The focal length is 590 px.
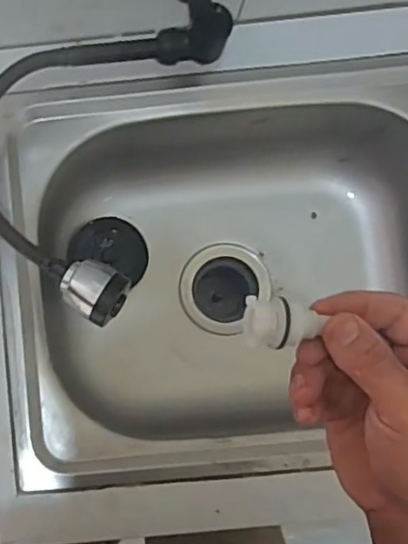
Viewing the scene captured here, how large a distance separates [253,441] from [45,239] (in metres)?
0.303

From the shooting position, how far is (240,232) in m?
0.757

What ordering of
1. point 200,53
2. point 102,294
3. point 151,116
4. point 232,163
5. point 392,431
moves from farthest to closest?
point 232,163 > point 151,116 > point 200,53 > point 102,294 > point 392,431

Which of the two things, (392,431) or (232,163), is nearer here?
(392,431)

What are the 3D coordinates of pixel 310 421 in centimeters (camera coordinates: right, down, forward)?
(5.5, 8.1, 32.5)

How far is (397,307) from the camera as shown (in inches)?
13.31

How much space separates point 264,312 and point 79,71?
0.407 m

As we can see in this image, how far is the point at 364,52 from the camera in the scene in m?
0.674

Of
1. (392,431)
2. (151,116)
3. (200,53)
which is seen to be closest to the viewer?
(392,431)

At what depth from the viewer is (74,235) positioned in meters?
0.695

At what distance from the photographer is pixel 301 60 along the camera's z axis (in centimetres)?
66.6

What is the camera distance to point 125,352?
27.13 inches

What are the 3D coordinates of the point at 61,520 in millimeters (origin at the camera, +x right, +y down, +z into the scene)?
(-132, 234, 517)

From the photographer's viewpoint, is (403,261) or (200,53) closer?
(200,53)

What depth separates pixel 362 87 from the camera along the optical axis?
26.92 inches

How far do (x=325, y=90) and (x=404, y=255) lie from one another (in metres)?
0.199

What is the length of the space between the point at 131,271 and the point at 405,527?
0.455m

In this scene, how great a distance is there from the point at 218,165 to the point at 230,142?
2.8cm

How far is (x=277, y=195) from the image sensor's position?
0.746 meters

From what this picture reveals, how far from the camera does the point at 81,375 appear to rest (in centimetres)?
66.6

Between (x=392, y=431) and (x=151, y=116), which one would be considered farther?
(x=151, y=116)

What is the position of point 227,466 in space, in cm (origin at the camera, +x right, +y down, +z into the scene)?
(2.2, 18.7, 56.3)

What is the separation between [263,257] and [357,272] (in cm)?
11.0
